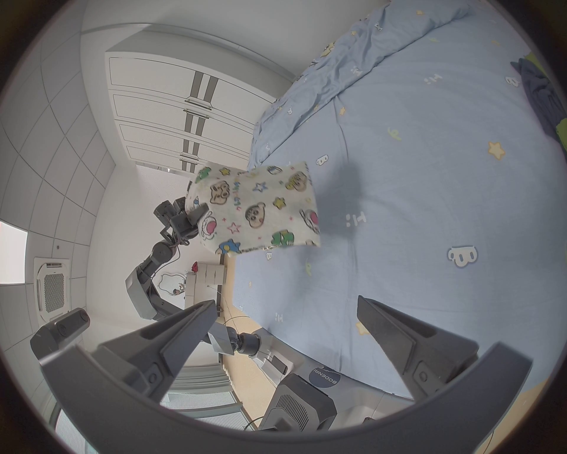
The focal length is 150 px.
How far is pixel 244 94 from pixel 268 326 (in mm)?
1482

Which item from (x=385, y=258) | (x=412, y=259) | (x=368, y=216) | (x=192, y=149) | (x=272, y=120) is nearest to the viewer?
(x=412, y=259)

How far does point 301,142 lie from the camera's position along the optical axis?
0.611m

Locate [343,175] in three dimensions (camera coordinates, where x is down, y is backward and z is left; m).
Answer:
(-0.143, -0.393, -0.168)

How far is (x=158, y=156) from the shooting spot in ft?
5.020

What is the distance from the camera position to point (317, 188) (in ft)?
1.555

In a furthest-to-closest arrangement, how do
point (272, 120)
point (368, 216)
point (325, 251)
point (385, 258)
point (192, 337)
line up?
point (272, 120), point (325, 251), point (368, 216), point (385, 258), point (192, 337)

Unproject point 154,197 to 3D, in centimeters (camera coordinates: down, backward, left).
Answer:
(-56.3, -235.7, 246.0)

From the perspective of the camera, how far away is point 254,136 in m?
1.122

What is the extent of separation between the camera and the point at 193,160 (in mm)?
1685

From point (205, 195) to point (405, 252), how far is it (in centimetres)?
40.1

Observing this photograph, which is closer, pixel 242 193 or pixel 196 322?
pixel 196 322

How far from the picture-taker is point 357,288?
0.996 ft

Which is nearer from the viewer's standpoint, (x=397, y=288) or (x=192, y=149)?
(x=397, y=288)

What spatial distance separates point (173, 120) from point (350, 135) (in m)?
1.595

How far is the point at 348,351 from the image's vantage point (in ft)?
0.887

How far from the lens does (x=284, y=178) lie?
30.8 cm

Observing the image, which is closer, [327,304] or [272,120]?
[327,304]

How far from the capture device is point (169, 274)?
245.0 centimetres

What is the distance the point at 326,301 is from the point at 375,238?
0.198 m

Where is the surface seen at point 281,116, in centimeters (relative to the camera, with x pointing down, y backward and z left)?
(-60.7, -72.6, 0.8)

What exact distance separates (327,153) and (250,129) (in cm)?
114.8

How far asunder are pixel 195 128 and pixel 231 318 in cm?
275.0
